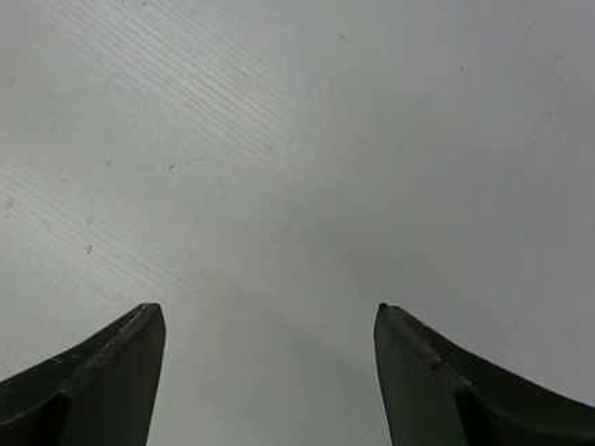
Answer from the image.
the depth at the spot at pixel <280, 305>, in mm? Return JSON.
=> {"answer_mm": 316}
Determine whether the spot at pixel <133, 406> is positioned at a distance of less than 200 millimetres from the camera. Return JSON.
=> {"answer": true}
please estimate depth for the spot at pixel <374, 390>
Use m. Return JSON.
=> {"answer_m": 0.323}
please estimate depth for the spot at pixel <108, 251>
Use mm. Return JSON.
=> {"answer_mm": 309}
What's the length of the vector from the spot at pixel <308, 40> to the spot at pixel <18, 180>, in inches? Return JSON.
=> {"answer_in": 7.2}
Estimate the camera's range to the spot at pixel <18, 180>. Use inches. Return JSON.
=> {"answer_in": 11.9}
